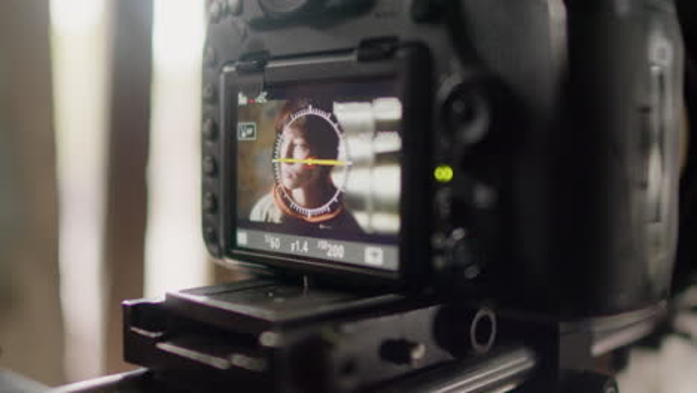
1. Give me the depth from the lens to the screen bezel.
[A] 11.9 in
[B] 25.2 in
[A]
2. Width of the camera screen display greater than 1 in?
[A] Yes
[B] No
[A]
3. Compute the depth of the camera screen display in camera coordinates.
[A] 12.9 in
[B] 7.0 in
[A]
